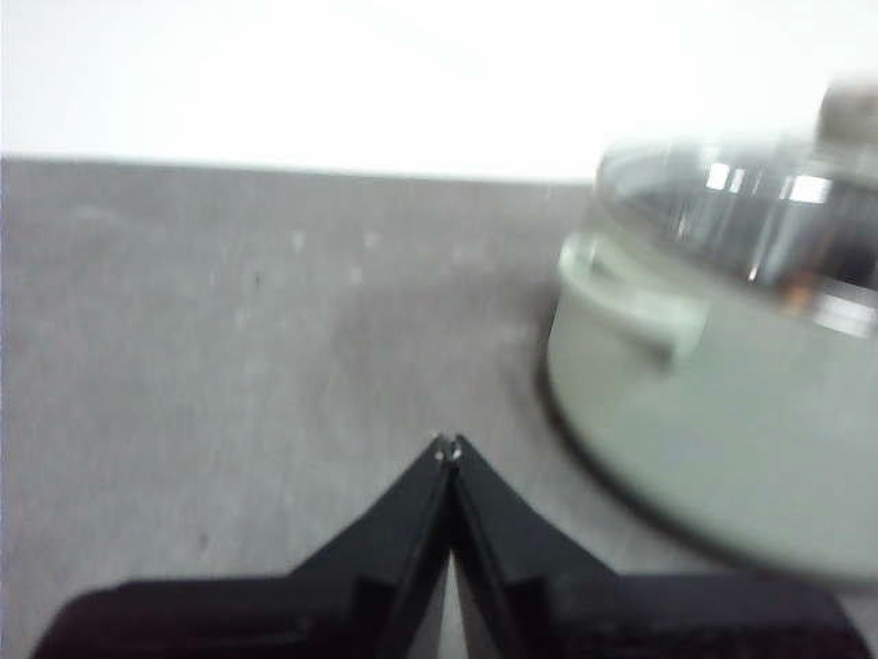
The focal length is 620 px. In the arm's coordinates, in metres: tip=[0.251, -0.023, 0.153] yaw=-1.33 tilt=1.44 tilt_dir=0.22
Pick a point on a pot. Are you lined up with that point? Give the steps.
Pot: pixel (714, 413)
Spot straight below the gripper: below the image
Error right in the image ≈ 0.117 m
Error up in the image ≈ 0.108 m
Image right, in the arm's axes = (cos(yaw), sin(yaw)) = (cos(-1.33), sin(-1.33)) = (0.238, -0.971)
Image up, in the arm's axes = (-sin(yaw), cos(yaw)) = (0.971, 0.238)
Move = error right × image right + error up × image up = 0.117 × (0.238, -0.971) + 0.108 × (0.971, 0.238) = (0.133, -0.088) m
New position = tip + move = (0.251, -0.023) + (0.133, -0.088) = (0.384, -0.111) m
Length of the move = √(0.133² + (-0.088)²) = 0.159 m
Lined up (within 0.02 m)? 0.159 ≥ 0.02, so no
